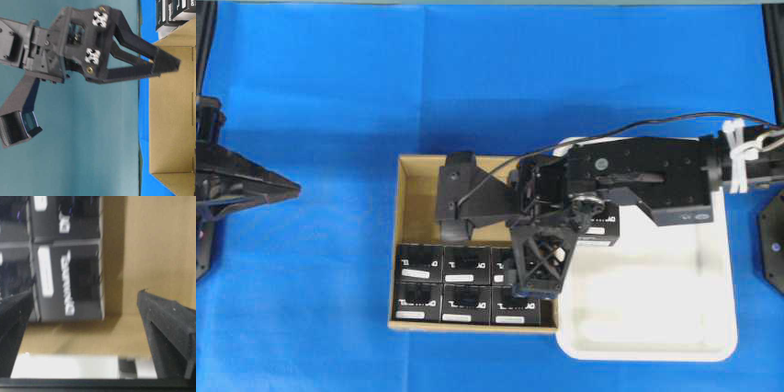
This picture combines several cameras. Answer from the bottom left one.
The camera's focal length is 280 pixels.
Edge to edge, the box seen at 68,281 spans 4.8 cm.
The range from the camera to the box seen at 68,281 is 20.3 cm.
